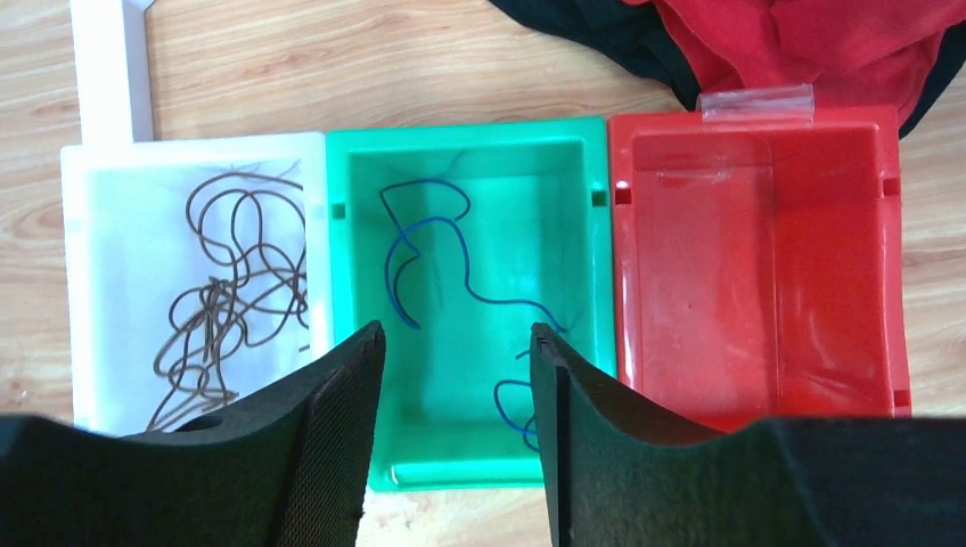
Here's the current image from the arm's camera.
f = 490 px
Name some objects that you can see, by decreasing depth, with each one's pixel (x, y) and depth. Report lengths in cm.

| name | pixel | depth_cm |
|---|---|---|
| green plastic bin | [537, 226] | 28.3 |
| red plastic bin | [758, 266] | 27.9 |
| white rectangular object | [109, 40] | 27.4 |
| blue cord | [526, 431] | 27.4 |
| brown cord | [191, 359] | 27.3 |
| red and black cloth | [901, 54] | 25.7 |
| white rectangular object | [132, 248] | 24.0 |
| clear tape | [787, 103] | 20.1 |

